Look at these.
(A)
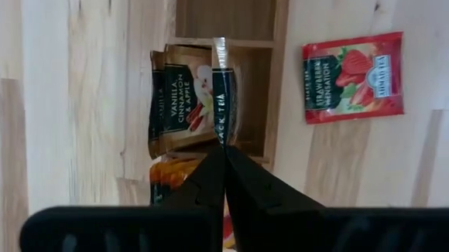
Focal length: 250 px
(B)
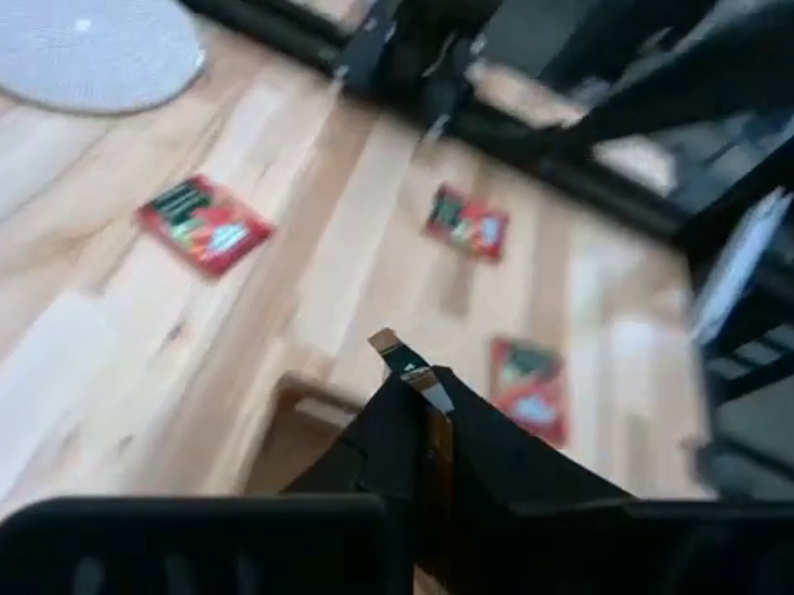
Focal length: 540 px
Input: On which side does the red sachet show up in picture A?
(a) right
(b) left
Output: a
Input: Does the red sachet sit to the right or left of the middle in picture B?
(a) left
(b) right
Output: a
